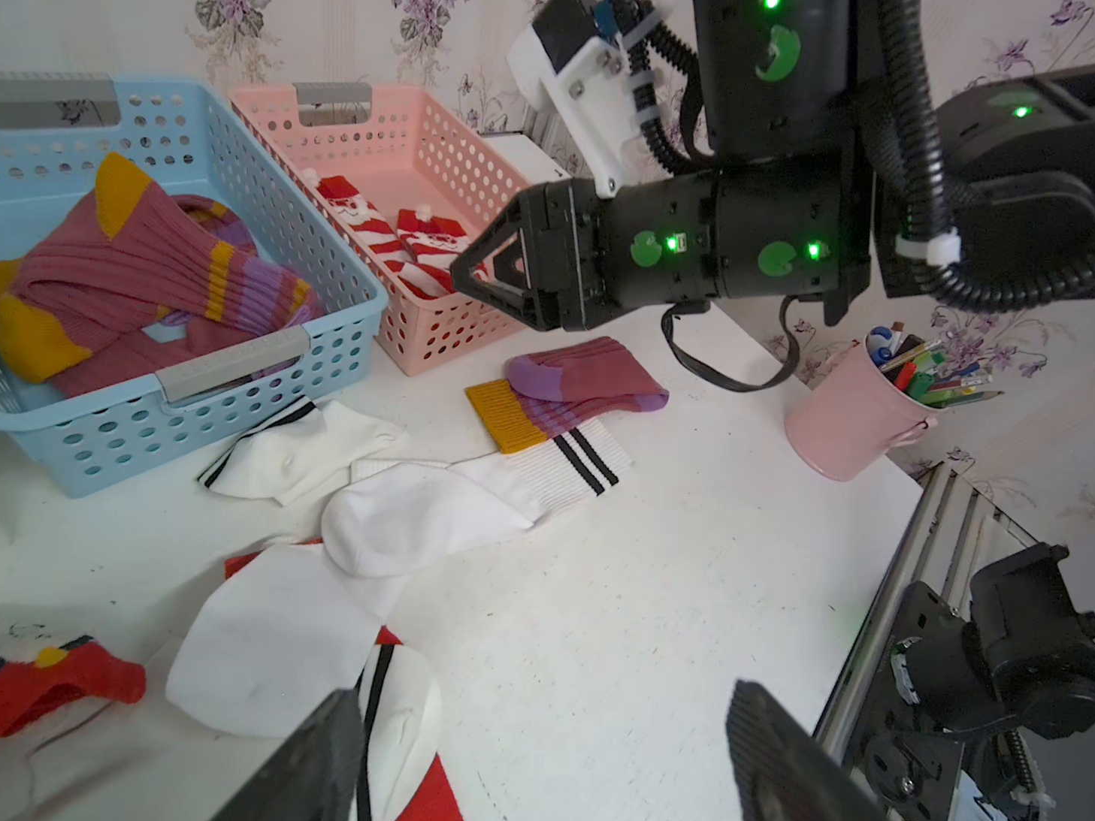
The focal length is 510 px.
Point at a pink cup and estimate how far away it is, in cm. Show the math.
Pixel: (855, 418)
Endpoints: (816, 470), (893, 385)
Apparent span = √((893 - 816)² + (470 - 385)²) = 115 px
True span ≈ 11.0 cm
Distance = focal length × true span / apparent span = 510 × 11.0 / 115 = 48.8 cm
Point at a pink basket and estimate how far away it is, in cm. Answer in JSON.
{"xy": [415, 158], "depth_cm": 60.4}
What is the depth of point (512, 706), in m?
0.306
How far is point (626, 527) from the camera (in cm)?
41.0
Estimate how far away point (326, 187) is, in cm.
51.0
